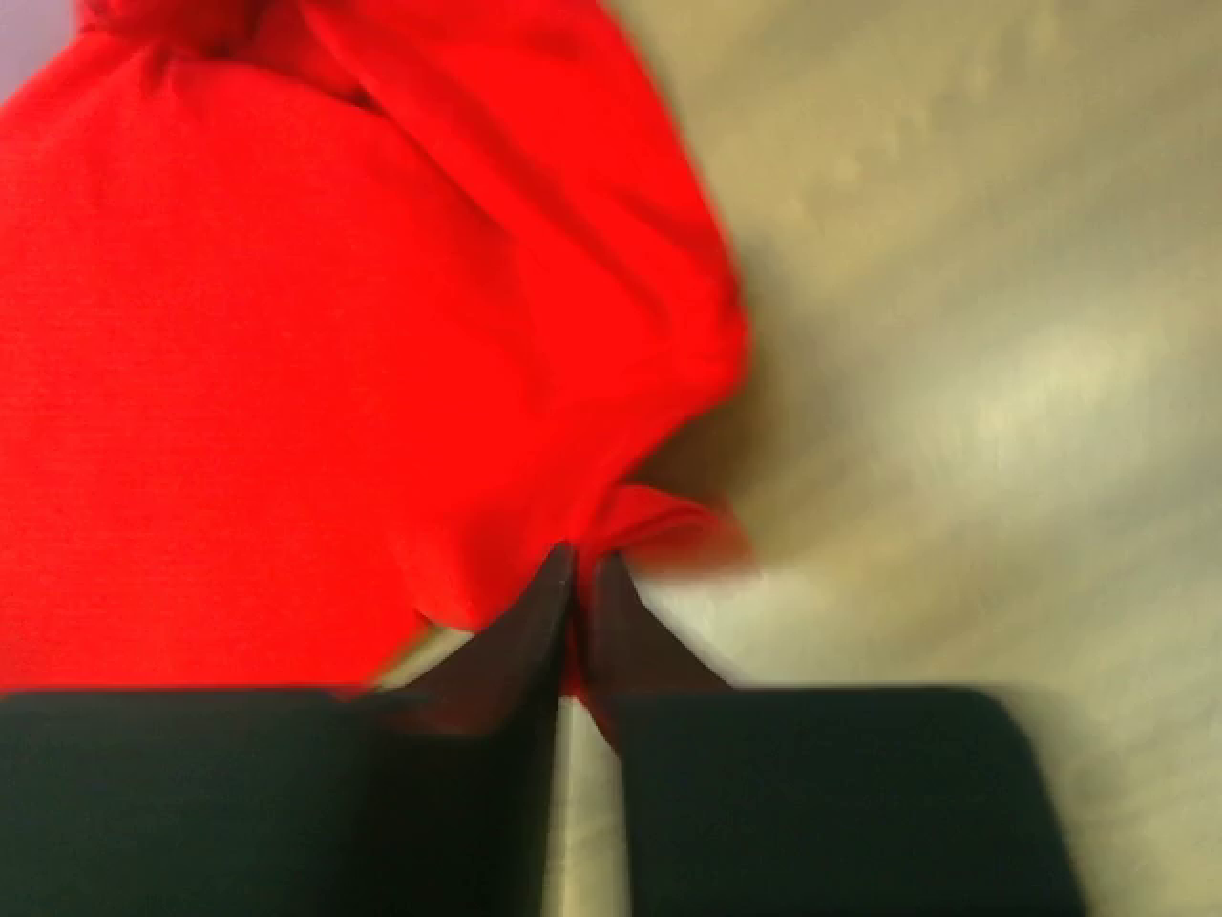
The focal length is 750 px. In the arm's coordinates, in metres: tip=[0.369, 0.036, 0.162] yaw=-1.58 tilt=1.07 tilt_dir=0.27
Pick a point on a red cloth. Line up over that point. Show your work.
Red cloth: at (367, 276)
Spot straight below the gripper: (772, 560)
Gap right in the image ≈ -0.172 m
Gap up in the image ≈ 0.129 m
Image right, in the arm's axes = (cos(yaw), sin(yaw)) = (cos(-1.58), sin(-1.58)) = (-0.009, -1.000)
Image up, in the arm's axes = (-sin(yaw), cos(yaw)) = (1.000, -0.009)
Move = gap right × image right + gap up × image up = -0.172 × (-0.009, -1.000) + 0.129 × (1.000, -0.009) = (0.131, 0.171) m
Target = tip + move = (0.369, 0.036) + (0.131, 0.171) = (0.500, 0.207) m
Length of the move = √(0.131² + 0.171²) = 0.215 m
Lined up already (within 0.02 m)? 0.215 ≥ 0.02, so no
